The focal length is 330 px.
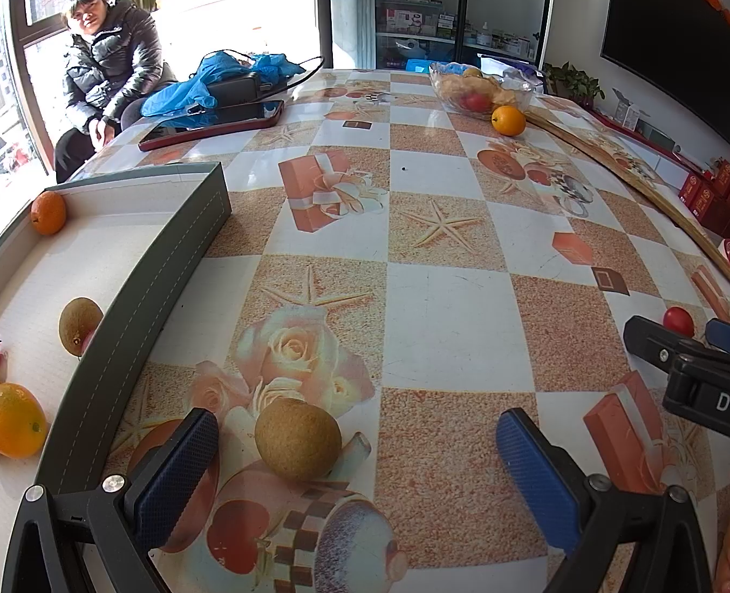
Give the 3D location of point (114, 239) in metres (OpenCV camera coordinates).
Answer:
(-0.166, -0.041, 0.173)

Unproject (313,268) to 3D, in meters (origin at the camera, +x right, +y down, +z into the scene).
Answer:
(-0.025, -0.014, 0.157)

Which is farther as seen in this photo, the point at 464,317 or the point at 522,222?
the point at 522,222

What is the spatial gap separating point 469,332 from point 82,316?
171mm

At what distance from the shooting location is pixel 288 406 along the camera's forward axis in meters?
0.094

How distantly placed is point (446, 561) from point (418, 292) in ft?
0.366

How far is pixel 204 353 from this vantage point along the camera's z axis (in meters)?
0.126

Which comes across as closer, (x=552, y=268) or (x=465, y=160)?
(x=552, y=268)

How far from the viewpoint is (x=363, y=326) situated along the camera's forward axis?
137 mm

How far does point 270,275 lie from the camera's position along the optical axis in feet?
0.506

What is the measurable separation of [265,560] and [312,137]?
0.941 feet

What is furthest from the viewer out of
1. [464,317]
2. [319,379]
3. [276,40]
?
[276,40]

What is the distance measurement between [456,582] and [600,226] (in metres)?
0.241

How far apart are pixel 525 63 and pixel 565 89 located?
47.6 cm

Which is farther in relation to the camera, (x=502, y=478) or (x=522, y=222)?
(x=522, y=222)

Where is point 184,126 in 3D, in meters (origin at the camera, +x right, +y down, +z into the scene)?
(-0.196, -0.191, 0.292)

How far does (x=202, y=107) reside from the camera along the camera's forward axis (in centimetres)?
33.8

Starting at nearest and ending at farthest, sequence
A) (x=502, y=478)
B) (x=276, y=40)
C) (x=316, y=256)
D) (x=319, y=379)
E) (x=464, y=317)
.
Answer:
(x=502, y=478) → (x=319, y=379) → (x=464, y=317) → (x=316, y=256) → (x=276, y=40)

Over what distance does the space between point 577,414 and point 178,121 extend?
1.465 ft

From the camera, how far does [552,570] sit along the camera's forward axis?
0.233 ft

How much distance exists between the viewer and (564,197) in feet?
0.715

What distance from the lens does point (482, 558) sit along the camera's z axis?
0.255ft

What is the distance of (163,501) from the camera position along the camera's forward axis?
0.061 meters
